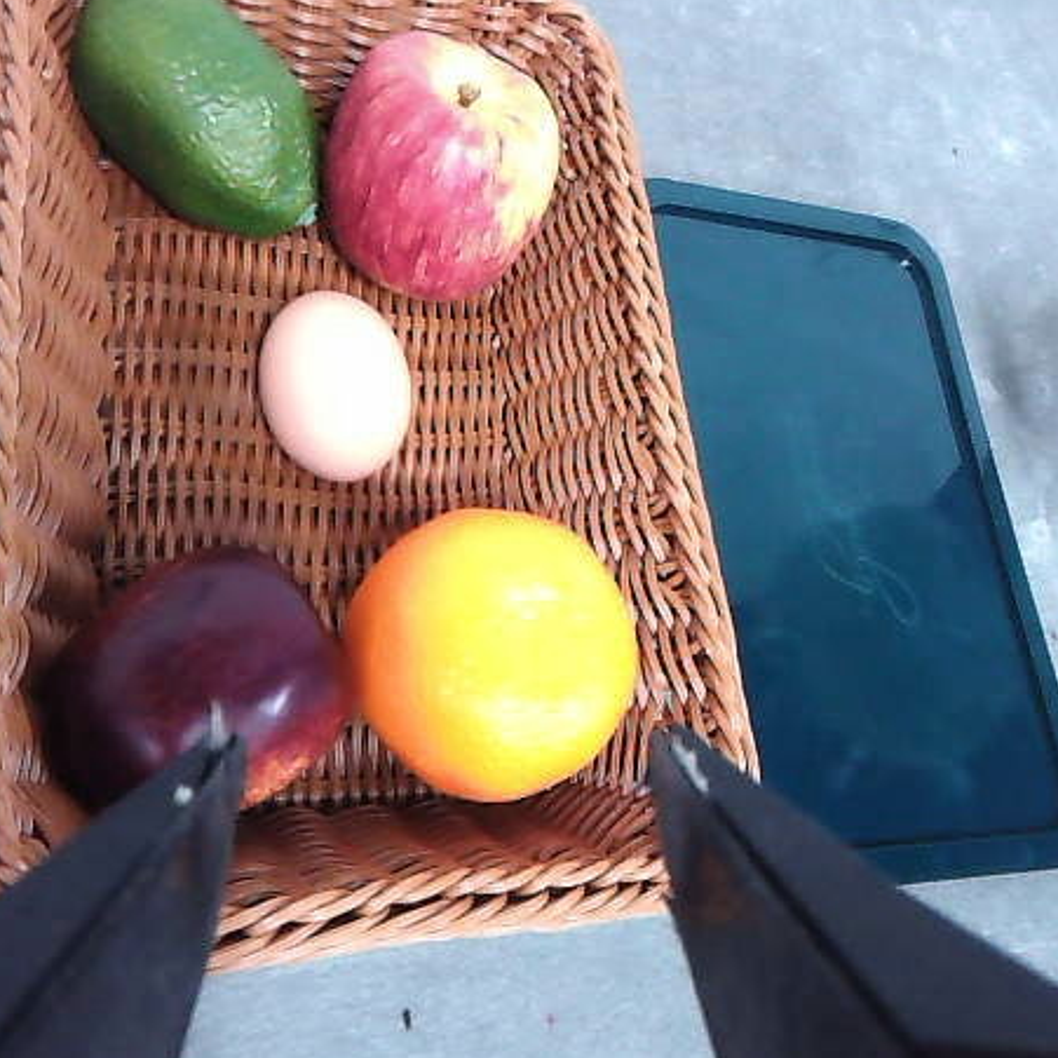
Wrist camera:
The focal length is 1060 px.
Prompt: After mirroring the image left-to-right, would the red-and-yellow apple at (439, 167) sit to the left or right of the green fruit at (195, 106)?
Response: left

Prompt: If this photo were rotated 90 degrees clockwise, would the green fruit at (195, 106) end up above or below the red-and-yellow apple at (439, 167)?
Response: above

